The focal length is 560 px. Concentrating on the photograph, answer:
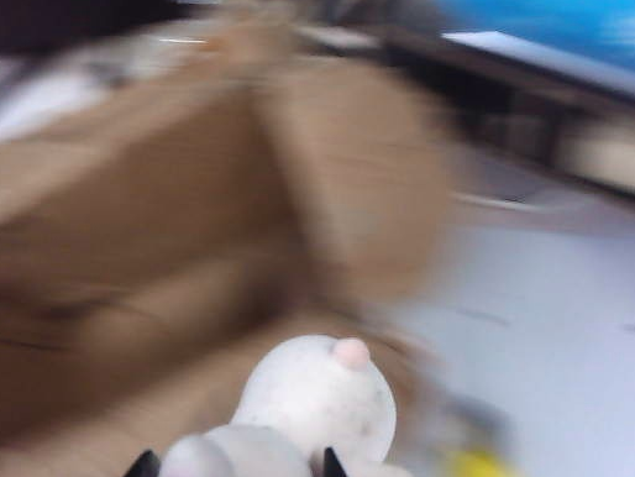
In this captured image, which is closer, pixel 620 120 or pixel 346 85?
pixel 346 85

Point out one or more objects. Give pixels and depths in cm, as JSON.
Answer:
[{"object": "doll", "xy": [300, 429], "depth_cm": 10.4}]

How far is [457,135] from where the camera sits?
0.350 m

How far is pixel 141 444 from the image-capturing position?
0.197 m

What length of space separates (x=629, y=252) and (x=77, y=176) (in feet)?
0.996

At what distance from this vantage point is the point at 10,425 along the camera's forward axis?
27.6cm

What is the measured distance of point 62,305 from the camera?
0.329 m

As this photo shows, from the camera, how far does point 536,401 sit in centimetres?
30.2

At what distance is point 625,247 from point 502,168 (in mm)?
90

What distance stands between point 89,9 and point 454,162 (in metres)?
0.383

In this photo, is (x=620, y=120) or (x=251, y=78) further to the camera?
(x=620, y=120)

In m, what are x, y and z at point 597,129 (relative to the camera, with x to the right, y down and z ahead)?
(0.139, -0.055, 0.288)

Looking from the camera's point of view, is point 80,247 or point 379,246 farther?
point 80,247

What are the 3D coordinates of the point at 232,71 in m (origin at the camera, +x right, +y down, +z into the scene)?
(-0.037, -0.073, 0.243)

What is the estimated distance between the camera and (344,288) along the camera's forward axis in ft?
0.659

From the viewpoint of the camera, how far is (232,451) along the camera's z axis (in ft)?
0.284

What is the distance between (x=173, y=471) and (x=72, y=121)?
0.724 feet

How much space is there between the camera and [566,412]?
0.972ft
